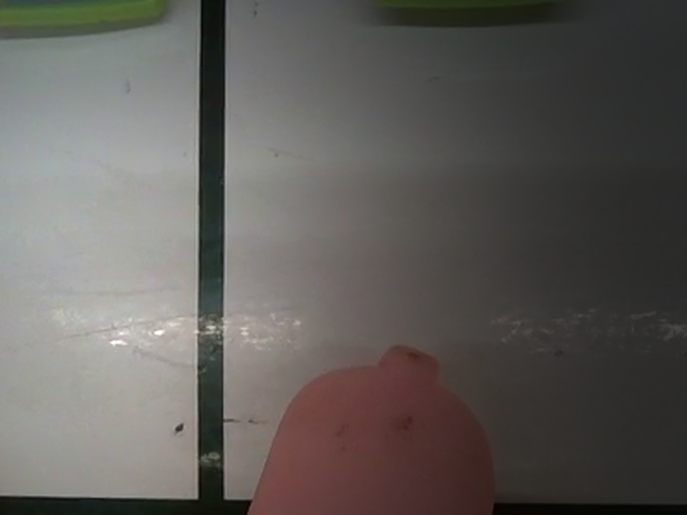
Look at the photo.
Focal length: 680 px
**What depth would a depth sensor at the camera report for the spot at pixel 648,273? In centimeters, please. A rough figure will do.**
10 centimeters

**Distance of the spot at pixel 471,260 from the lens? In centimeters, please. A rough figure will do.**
10 centimeters

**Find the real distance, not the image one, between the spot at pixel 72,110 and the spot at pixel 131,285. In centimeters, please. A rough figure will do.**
3 centimeters

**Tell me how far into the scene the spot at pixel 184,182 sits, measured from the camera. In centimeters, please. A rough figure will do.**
11 centimeters

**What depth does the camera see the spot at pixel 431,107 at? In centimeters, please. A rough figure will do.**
10 centimeters

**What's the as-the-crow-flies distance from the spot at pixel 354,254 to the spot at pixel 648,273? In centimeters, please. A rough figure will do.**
4 centimeters

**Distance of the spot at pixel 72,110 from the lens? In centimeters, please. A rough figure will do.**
11 centimeters

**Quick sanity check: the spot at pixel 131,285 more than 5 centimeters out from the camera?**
Yep

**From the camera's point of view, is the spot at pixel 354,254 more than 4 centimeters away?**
Yep

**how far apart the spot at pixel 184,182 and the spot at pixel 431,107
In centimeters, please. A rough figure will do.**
4 centimeters

